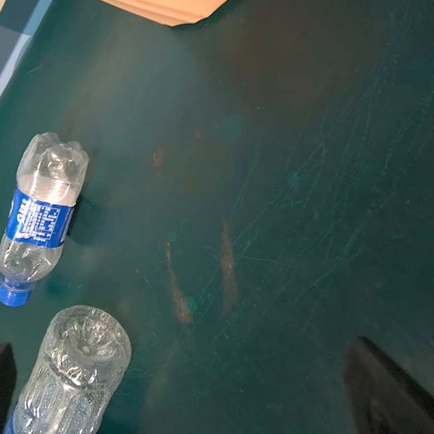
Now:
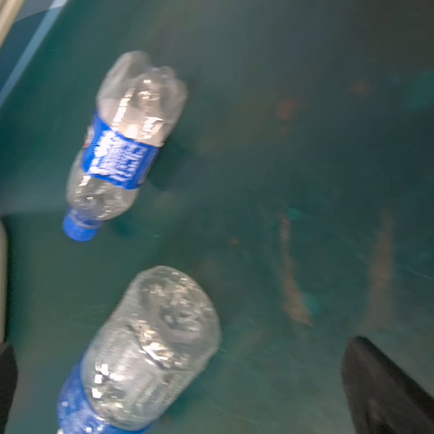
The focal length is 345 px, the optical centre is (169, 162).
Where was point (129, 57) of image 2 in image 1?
[38, 137]
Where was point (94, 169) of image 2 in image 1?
[18, 234]
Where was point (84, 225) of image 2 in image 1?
[17, 290]
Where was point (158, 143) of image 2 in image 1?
[70, 203]
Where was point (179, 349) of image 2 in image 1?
[91, 368]
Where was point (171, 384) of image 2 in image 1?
[91, 406]
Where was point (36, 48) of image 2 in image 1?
out of view
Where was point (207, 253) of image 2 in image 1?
[119, 287]
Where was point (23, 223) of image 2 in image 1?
out of view
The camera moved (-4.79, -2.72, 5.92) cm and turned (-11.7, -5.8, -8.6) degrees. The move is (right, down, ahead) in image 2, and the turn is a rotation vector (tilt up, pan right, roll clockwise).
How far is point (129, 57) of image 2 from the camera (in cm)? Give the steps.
Match in image 1: (38, 137)
Lens distortion: small, but non-square pixels can throw off triangulation
Estimated depth ~ 24.4 cm
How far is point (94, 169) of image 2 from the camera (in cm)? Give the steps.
Match in image 1: (18, 234)
Lens distortion: small, but non-square pixels can throw off triangulation
Estimated depth ~ 25.9 cm
